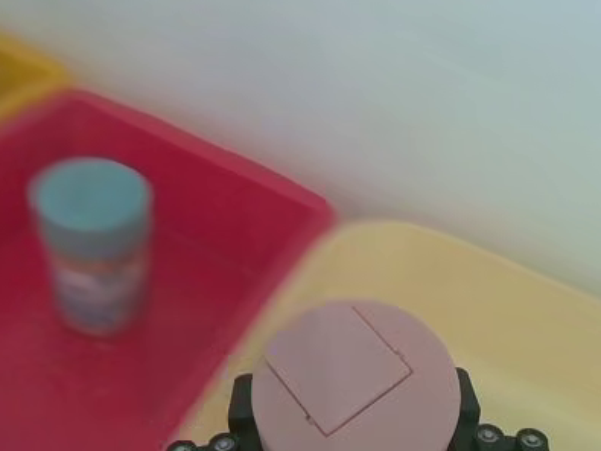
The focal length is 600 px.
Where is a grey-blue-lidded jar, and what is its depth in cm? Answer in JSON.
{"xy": [90, 201], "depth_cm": 26.0}
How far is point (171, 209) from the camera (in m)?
0.353
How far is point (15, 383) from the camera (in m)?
0.287
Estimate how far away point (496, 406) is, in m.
0.331
